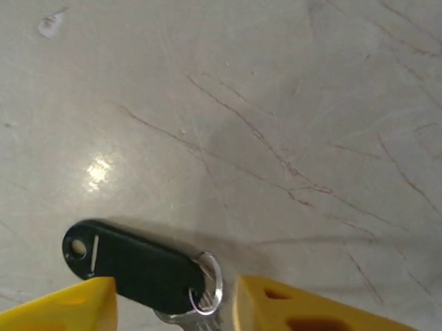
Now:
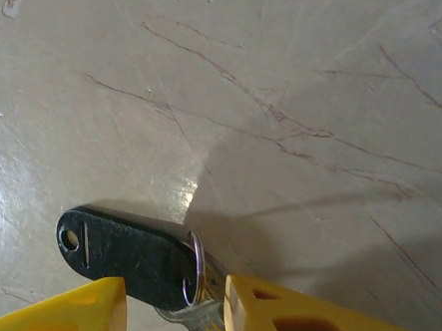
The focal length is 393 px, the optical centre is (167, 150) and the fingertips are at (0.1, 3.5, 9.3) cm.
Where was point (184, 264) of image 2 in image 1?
[194, 277]
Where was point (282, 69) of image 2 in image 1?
[303, 137]
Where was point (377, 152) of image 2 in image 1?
[362, 208]
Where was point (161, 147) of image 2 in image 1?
[185, 179]
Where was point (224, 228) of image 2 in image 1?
[231, 251]
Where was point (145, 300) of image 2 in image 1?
[146, 304]
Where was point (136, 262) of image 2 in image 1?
[145, 273]
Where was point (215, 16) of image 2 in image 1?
[255, 85]
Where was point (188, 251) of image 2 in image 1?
[197, 267]
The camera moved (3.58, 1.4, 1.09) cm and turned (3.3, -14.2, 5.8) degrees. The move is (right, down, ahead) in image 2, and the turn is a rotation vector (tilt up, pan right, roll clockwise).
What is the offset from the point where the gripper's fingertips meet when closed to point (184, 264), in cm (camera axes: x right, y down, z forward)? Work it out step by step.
Same point in image 1: (194, 277)
Lens distortion: small
Corrected for the turn = (194, 277) rotated by (-3.3, 14.2, -5.8) degrees = (313, 301)
Parallax in x = 313 - 184 = 129 px
Pixels from centre = 313 - 167 = 146 px
Depth = (focal length × move right - pixels from centre × move ahead) / parallax = (393 × 3.58 - 146 × 1.09) / 129 = (1406.94 - 159.14) / 129 = 1247.8 / 129 = 9.7 cm
Right of the camera = (x - centre x) × depth / focal length = (184 - 167) × 9.7 / 393 = 0.4 cm
Down from the camera = (y - centre y) × depth / focal length = (264 - 150) × 9.7 / 393 = 2.8 cm
Offset = (right, down, depth) - fingertips = (0.4, 2.8, 9.7) - (0.1, 3.5, 9.3) = (0.3, -0.7, 0.4) cm
Between the fingers? maybe
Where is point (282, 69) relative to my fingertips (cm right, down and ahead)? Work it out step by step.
Same point in image 1: (303, 137)
Lens distortion: small
Corrected for the turn = (303, 137) rotated by (-3.3, 14.2, -5.8) degrees = (423, 139)
Parallax in x = 423 - 282 = 141 px
Pixels from centre = 423 - 167 = 256 px
Depth = (focal length × move right - pixels from centre × move ahead) / parallax = (393 × 3.58 - 256 × 1.09) / 141 = (1406.94 - 279.04) / 141 = 1127.9 / 141 = 8.0 cm
Right of the camera = (x - centre x) × depth / focal length = (282 - 167) × 8.0 / 393 = 2.3 cm
Down from the camera = (y - centre y) × depth / focal length = (69 - 150) × 8.0 / 393 = -1.6 cm
Offset = (right, down, depth) - fingertips = (2.3, -1.6, 8.0) - (0.1, 3.5, 9.3) = (2.2, -5.1, -1.3) cm
Between the fingers? no
